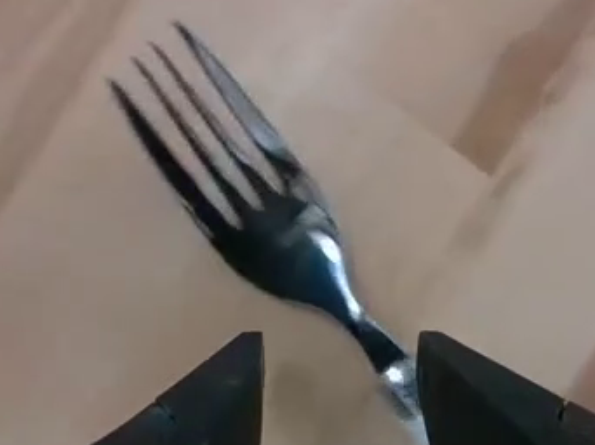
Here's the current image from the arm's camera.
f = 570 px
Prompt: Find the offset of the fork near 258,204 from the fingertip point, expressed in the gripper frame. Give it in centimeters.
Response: 1.7 left, 2.8 up, 0.9 forward

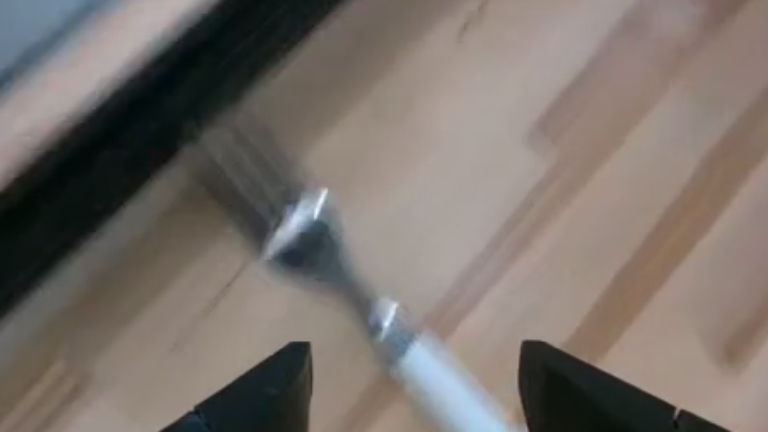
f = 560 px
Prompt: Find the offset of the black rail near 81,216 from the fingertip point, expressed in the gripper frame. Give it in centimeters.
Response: 8.6 left, 2.0 up, 4.2 forward

